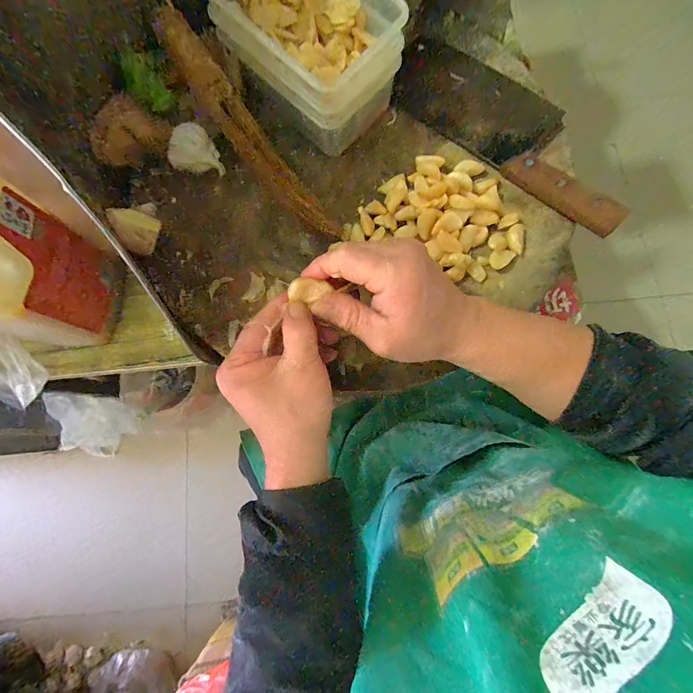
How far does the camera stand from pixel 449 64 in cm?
39.3

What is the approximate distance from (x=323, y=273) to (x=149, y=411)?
2.913 feet

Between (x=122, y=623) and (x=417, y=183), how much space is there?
1.449m

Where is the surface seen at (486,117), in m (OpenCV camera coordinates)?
(0.149, -0.245, 0.374)

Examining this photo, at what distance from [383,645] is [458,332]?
0.760 ft

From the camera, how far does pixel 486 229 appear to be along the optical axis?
346 millimetres

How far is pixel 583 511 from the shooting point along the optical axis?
25.9 cm

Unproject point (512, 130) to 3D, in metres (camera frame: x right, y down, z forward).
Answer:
(0.171, -0.223, 0.361)

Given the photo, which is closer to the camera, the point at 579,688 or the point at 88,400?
the point at 579,688

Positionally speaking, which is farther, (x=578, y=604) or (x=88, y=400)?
(x=88, y=400)

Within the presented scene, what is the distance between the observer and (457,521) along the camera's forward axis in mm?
321

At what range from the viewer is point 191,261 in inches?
13.93

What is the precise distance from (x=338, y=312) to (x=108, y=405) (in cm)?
114.1

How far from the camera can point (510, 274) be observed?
340 millimetres

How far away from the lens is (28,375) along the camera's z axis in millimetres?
391

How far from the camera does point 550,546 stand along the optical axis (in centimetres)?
24.1

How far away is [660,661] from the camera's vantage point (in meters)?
0.148

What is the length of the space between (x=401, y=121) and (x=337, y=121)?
96 mm

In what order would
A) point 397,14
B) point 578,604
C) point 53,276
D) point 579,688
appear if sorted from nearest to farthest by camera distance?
1. point 579,688
2. point 578,604
3. point 397,14
4. point 53,276

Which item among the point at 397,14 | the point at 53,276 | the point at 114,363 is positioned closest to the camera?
the point at 397,14

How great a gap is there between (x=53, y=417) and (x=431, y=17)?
128.7cm

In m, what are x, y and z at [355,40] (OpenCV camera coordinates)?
(0.008, -0.287, 0.329)
